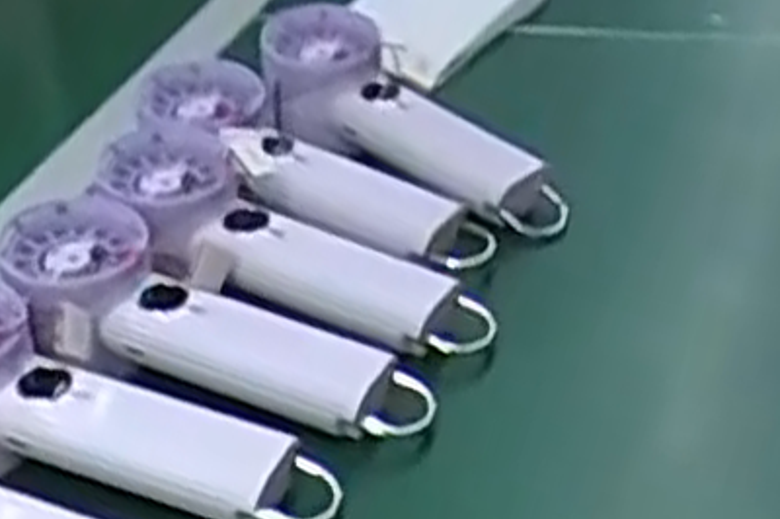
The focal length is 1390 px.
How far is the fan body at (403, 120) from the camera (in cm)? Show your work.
Edge pixels: (261, 67), (568, 205)
True span ≈ 16.9 cm
Apparent span = √((568 − 261)² + (205 − 67)²) = 337 px
Distance from the camera = focal length × true span ÷ apparent span = 1390 × 16.9 ÷ 337 = 69.7 cm
